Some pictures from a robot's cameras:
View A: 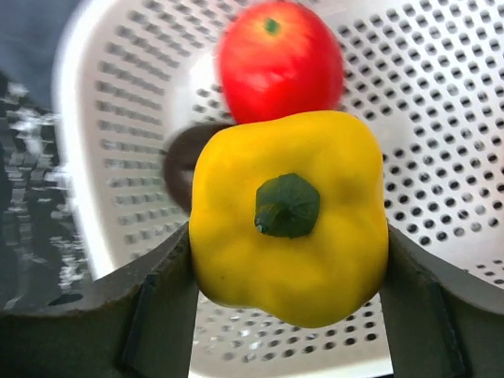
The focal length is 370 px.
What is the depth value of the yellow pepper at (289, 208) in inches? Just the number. 4.1
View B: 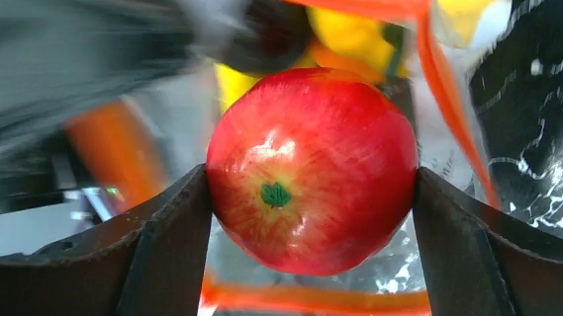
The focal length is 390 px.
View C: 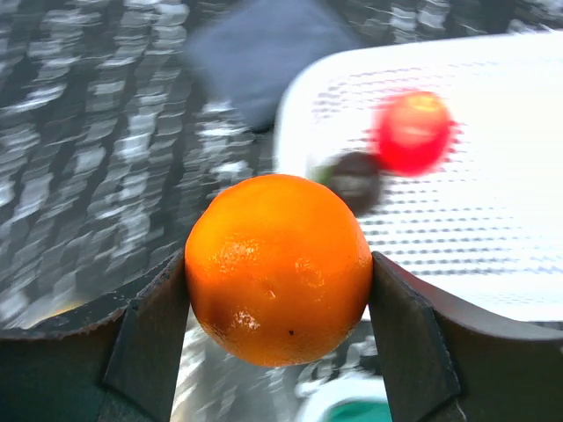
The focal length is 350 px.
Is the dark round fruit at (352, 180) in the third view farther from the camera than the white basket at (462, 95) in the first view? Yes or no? yes
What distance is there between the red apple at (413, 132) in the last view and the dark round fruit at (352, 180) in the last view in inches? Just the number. 2.7
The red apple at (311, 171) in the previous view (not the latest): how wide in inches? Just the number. 2.6
